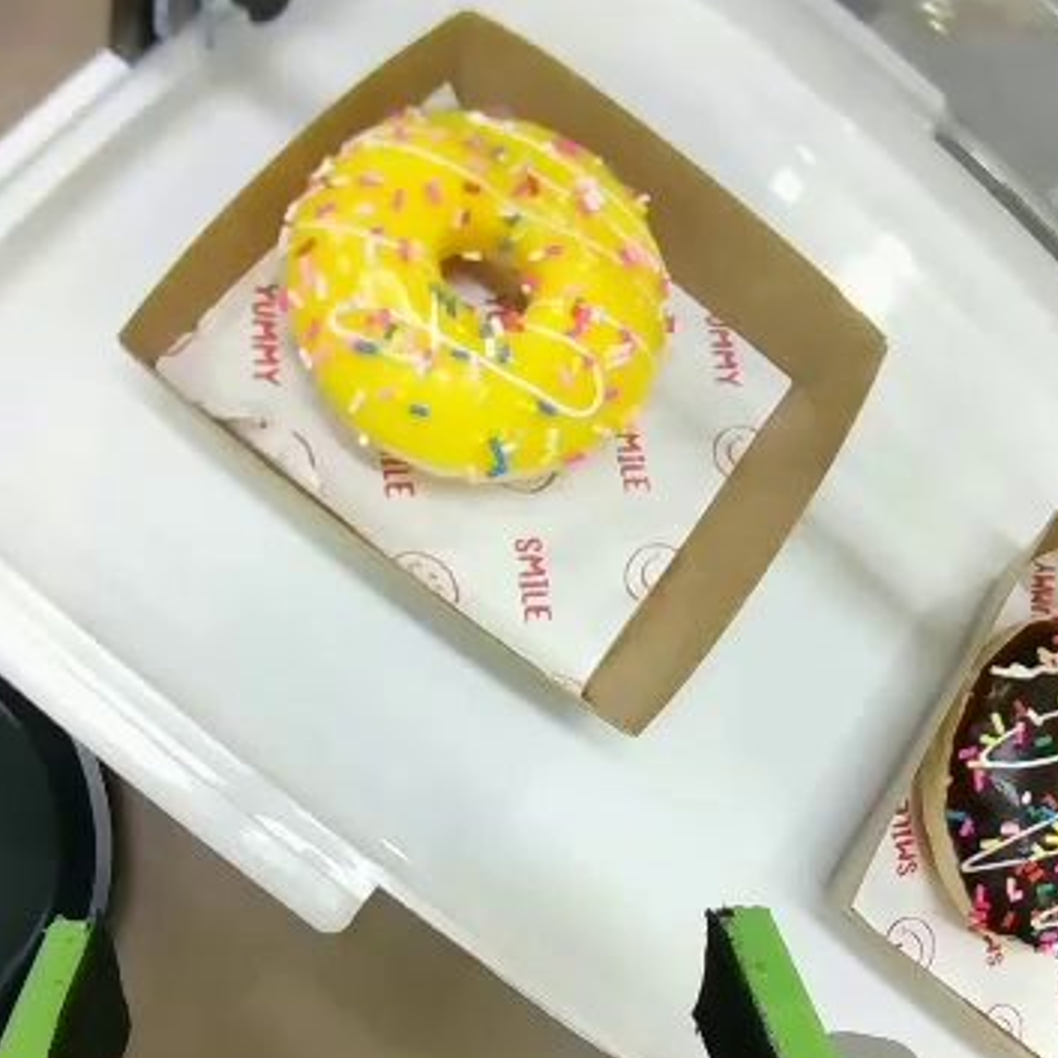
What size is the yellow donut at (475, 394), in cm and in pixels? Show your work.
Actual size ≈ 8.7 cm
Opposite edges: (286, 286), (663, 304)
Apparent size = sqrt((663 - 286)^2 + (304 - 286)^2) = 377 px
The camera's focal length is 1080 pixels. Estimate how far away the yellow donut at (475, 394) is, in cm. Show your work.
Distance from the camera = focal length * actual size / apparent size = 1080 * 8.7 / 377 = 24.9 cm
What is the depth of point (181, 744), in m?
0.217
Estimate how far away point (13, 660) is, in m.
0.210
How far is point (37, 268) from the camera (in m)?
0.239
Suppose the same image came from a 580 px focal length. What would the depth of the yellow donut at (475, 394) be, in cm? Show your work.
Distance from the camera = focal length * actual size / apparent size = 580 * 8.7 / 377 = 13.4 cm
